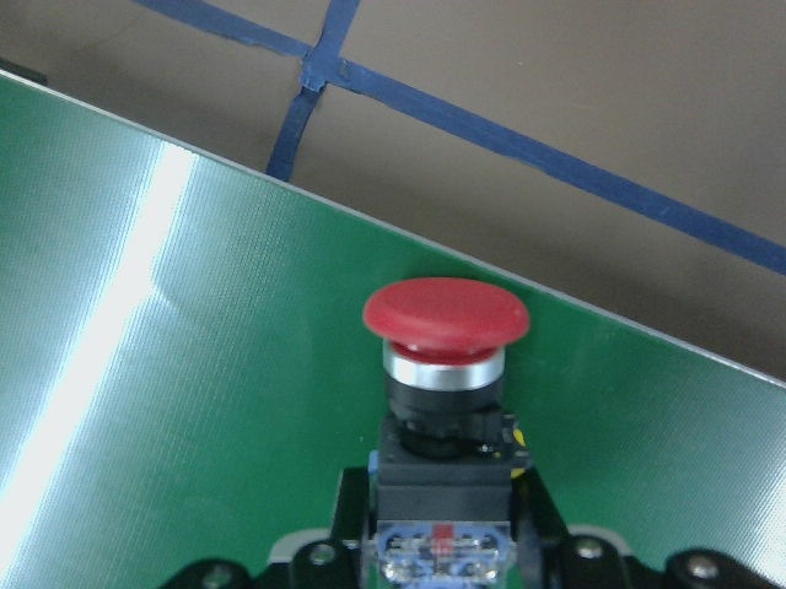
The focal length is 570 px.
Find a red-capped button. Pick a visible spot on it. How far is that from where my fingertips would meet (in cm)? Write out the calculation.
Where the fingertips would meet: pixel (437, 500), depth ≈ 16.0 cm
Red-capped button: pixel (451, 319), depth ≈ 13.4 cm
Forward = object depth − fingertip depth = 13.4 − 16.0 = -2.6 cm
Right of the fingertips ≈ 0.1 cm
Down from the fingertips ≈ -5.2 cm
Straight-line distance = √(forward² + right² + down²) = √((-2.6)² + 0.1² + (-5.2)²) = 5.8 cm
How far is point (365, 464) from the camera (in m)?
0.17
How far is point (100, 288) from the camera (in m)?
0.16
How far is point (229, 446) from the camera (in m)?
0.17
